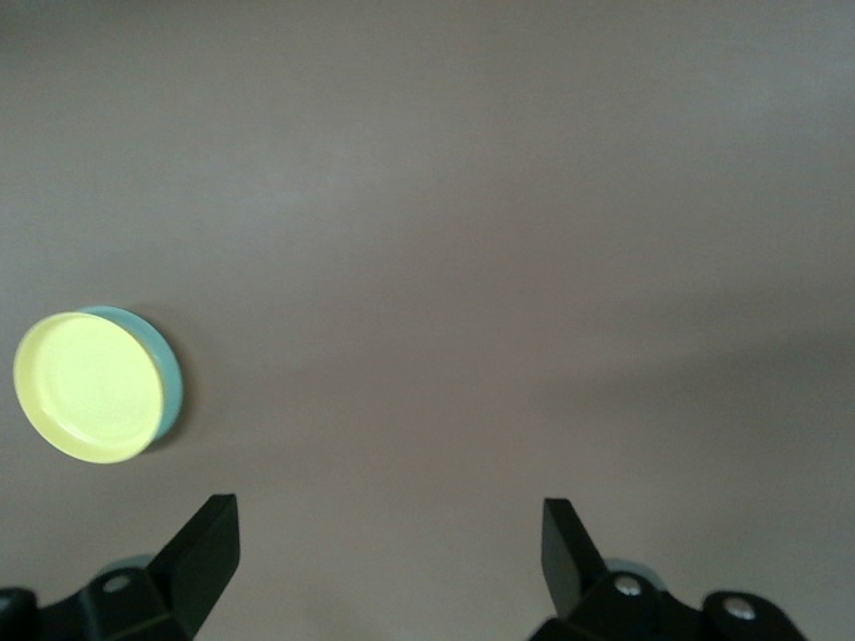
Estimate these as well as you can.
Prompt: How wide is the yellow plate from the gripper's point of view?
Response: 18.9 cm

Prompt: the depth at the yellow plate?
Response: 62.3 cm

